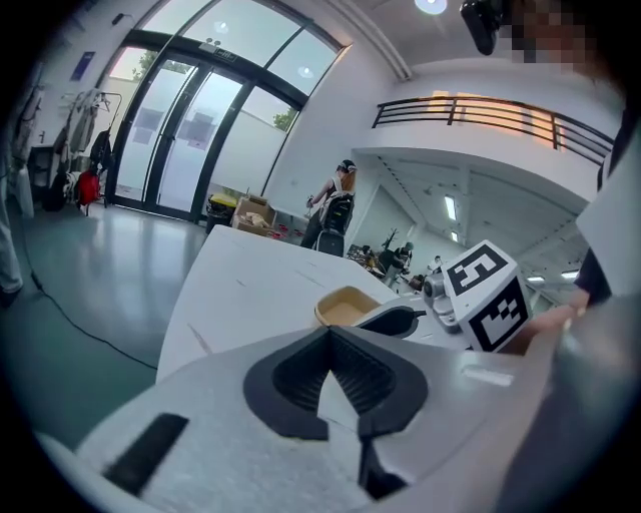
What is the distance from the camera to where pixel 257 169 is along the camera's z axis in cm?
216.8

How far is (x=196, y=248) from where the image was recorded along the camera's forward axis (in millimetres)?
1552

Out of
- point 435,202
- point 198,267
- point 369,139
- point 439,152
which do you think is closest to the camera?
point 198,267

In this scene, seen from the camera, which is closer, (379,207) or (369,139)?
(369,139)

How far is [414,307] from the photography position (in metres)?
0.166

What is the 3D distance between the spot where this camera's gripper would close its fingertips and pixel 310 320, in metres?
0.169

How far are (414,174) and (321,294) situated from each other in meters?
3.643

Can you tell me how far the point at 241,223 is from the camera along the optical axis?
5.178 ft

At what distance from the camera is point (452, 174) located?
1920 mm

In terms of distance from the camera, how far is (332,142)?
2.369 metres

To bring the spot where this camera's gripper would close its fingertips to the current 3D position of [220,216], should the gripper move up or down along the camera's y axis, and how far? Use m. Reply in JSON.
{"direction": "up", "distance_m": 0.565}

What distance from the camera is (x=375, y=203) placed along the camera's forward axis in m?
3.684

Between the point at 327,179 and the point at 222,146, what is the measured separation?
184.4 centimetres

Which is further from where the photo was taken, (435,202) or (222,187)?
(435,202)

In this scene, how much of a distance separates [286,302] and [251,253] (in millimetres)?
193

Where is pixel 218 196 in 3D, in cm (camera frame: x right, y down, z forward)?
(-153.1, -85.7, 189.2)

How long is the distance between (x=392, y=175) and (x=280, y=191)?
2.857 m

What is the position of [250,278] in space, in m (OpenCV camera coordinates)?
(-0.150, 0.048, 0.295)

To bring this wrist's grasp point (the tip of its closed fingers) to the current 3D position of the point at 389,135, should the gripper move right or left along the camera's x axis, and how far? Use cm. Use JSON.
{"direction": "right", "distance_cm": 108.0}

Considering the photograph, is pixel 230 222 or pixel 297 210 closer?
pixel 230 222

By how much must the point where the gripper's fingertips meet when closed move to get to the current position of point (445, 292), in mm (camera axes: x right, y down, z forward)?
(125, -13, 27)

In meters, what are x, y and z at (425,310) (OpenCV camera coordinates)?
(0.121, 0.066, 0.154)

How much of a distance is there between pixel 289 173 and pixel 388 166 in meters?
2.347

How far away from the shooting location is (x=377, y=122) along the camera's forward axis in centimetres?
240.4

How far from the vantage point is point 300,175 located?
2.420 metres

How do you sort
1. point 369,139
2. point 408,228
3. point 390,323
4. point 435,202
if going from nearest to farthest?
point 390,323, point 369,139, point 435,202, point 408,228

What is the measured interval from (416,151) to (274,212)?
7.232 ft
